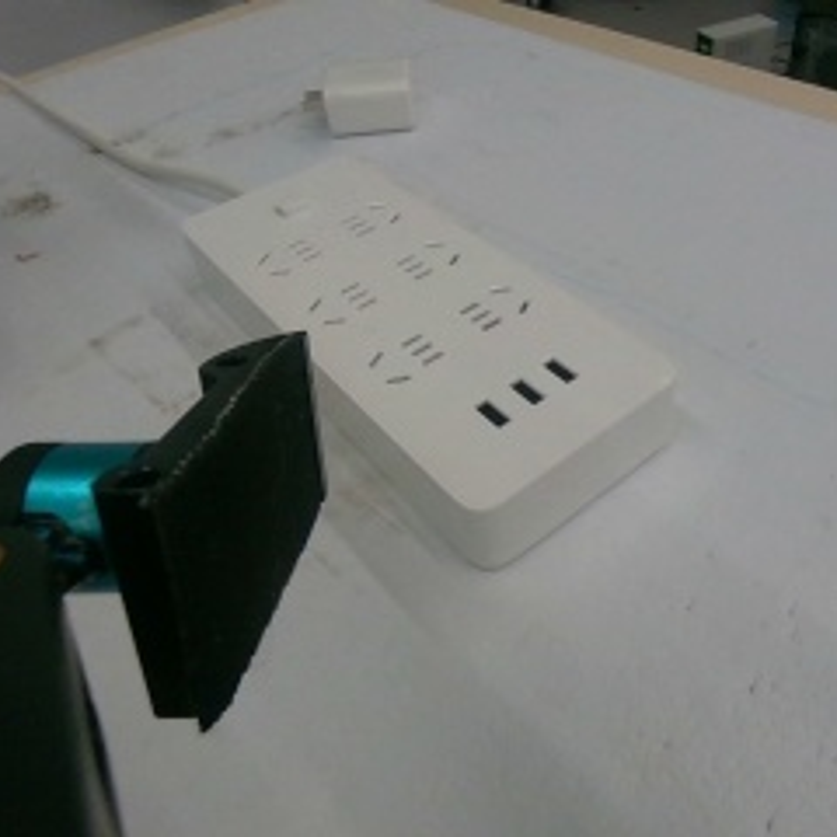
Input: If the camera moved only as far as the white power strip is away, would it still fall short of the charger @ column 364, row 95?
1: no 2: yes
Output: 2: yes
Input: With a depth crop keeping only points farther than some threshold, which of the white power strip or the charger could be kept while the other is removed?
1: the white power strip 2: the charger
Output: 2: the charger
Input: If the items were numbered upward starting from the bottom of the picture, which of the white power strip or the charger gets the larger number?
1: the white power strip 2: the charger
Output: 2: the charger
